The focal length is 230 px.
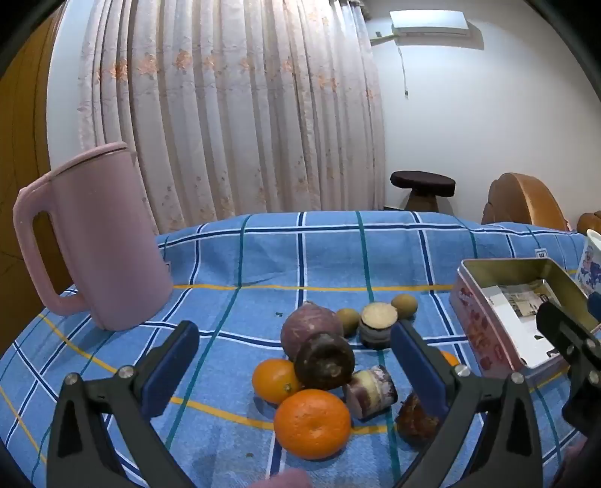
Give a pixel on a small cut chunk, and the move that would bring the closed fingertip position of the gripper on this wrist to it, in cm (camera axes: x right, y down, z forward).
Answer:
(372, 390), offset (5.0, 5.1, -0.8)

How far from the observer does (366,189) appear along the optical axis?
6.573 feet

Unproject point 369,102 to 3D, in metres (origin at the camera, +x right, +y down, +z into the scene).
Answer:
(0.708, -1.459, 1.730)

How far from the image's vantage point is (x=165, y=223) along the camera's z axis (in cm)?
81.8

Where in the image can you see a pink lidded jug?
[94, 240]

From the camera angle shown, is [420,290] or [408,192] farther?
[408,192]

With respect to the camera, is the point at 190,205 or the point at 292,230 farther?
the point at 190,205

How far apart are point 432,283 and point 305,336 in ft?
0.594

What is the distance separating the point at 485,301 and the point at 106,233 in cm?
38.1

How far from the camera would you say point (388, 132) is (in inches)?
80.42

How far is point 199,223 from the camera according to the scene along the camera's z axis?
93.6cm

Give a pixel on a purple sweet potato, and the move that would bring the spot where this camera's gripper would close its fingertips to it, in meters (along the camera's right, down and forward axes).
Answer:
[307, 321], offset (0.010, 0.012, 0.031)

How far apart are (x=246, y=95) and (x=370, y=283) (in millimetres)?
1084

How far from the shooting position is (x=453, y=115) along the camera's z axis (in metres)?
1.529

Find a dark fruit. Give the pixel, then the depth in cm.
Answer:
[415, 417], 9.9 cm

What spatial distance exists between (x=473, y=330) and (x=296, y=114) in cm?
128.4

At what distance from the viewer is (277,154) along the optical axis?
1.186 m

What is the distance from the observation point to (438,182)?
1.584 meters

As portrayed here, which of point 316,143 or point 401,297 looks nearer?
point 401,297

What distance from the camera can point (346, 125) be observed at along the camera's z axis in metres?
1.617

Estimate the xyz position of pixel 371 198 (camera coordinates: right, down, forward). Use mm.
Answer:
(767, -577, 2133)
